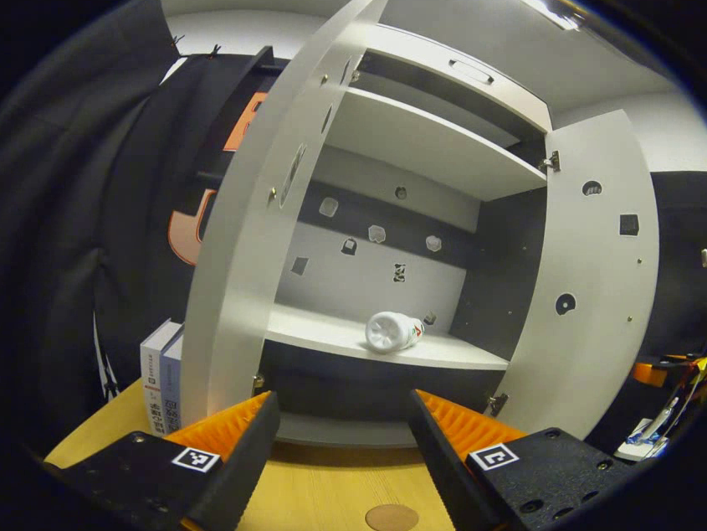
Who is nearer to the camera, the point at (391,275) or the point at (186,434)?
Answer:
I'd say the point at (186,434).
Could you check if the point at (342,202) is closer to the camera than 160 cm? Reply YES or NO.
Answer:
YES
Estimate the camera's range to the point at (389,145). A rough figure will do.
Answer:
54 cm or so.
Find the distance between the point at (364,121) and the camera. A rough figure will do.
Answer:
Approximately 46 cm.
